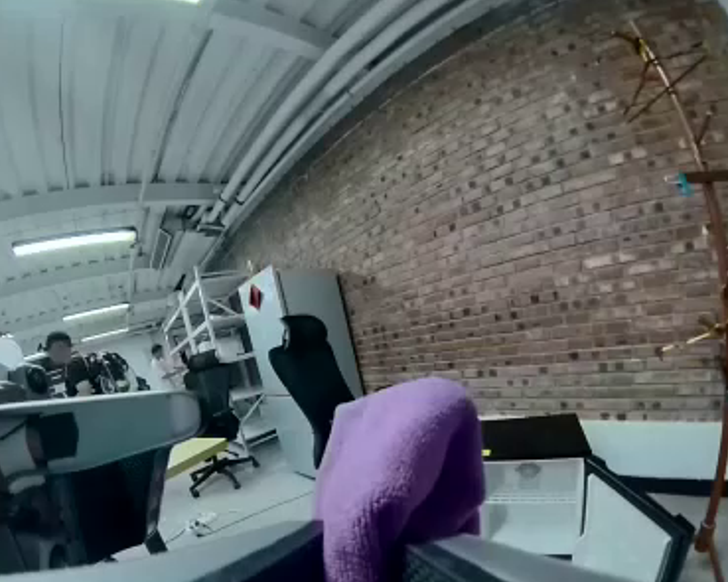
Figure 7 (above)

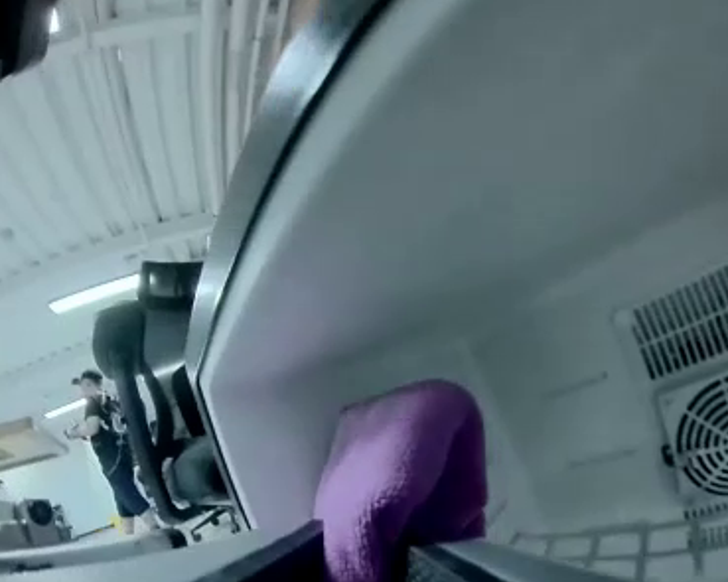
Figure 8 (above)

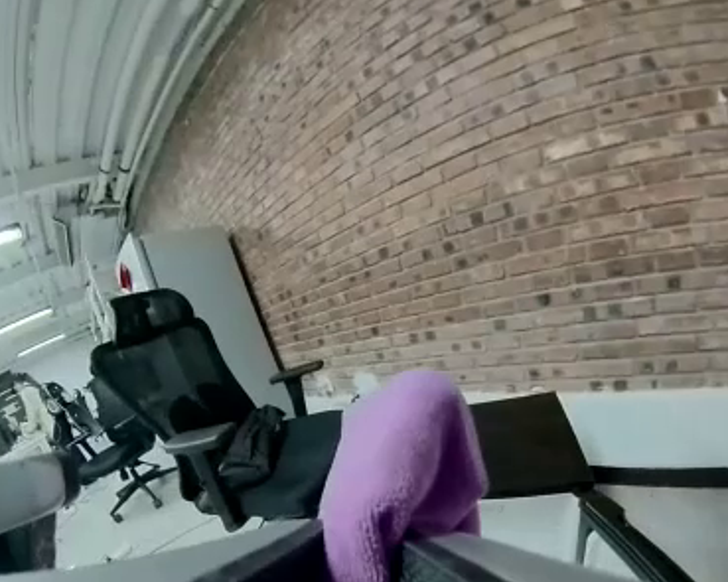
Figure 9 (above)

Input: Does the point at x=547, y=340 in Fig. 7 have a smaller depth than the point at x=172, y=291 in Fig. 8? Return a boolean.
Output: false
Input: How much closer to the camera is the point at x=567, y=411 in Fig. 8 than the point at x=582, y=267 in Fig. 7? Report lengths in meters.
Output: 0.99
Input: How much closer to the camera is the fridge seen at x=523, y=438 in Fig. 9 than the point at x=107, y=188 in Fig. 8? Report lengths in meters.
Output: 1.62
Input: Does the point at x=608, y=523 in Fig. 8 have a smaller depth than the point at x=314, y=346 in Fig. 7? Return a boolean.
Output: true
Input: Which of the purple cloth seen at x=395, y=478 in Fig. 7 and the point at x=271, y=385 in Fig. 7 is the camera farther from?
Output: point at x=271, y=385 in Fig. 7
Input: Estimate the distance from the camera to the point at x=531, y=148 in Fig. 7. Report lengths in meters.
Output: 1.29
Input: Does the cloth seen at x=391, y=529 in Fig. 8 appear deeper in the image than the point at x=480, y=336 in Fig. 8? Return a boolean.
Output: false
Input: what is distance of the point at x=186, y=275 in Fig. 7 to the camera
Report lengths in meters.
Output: 3.74
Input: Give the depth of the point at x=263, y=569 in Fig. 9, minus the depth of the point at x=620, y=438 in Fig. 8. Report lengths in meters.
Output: -0.10
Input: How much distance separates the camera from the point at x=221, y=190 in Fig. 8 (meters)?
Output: 2.83
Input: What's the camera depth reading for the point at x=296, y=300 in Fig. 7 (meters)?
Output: 1.89
